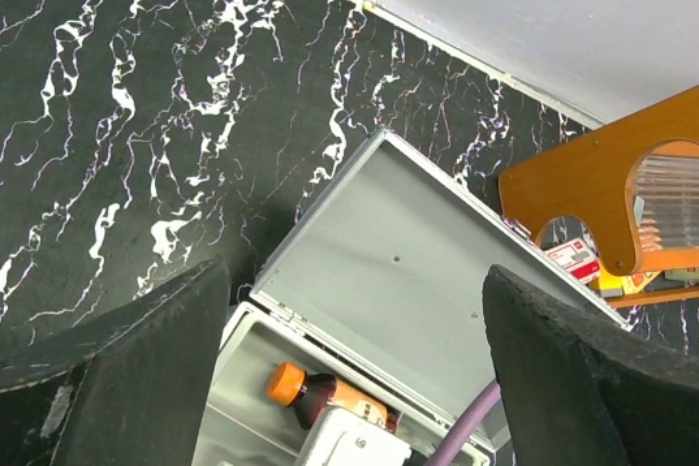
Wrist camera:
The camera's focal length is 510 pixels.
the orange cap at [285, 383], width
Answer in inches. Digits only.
1.0

